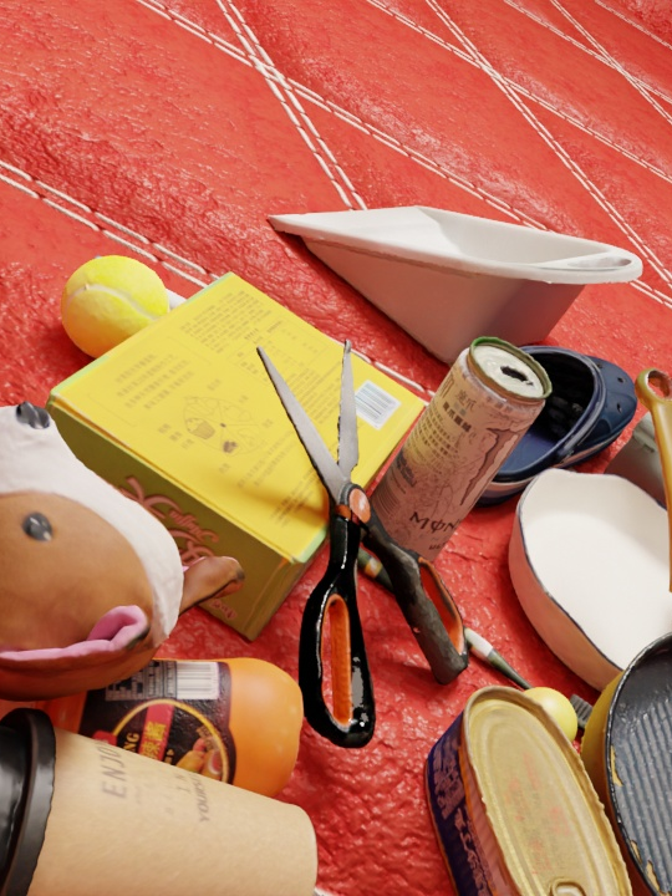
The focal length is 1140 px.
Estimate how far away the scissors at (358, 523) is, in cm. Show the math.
Opposite edges: (265, 353), (314, 729)
True size parallel to the image plane: about 20.0 cm
Size in pixels = sqrt((314 - 265)^2 + (729 - 353)^2) = 379 px
Distance = focal length * true size / size in pixels = 1140 * 20.0 / 379 = 60.2 cm
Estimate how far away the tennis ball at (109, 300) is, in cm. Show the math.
Opposite edges: (64, 329), (155, 271)
True size parallel to the image plane: about 6.7 cm
Size in pixels = sqrt((155 - 64)^2 + (329 - 271)^2) = 108 px
Distance = focal length * true size / size in pixels = 1140 * 6.7 / 108 = 70.7 cm
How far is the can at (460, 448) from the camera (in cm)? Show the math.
Opposite edges: (524, 351), (392, 538)
True size parallel to the image plane: about 14.0 cm
Size in pixels = sqrt((524 - 392)^2 + (538 - 351)^2) = 229 px
Distance = focal length * true size / size in pixels = 1140 * 14.0 / 229 = 69.7 cm
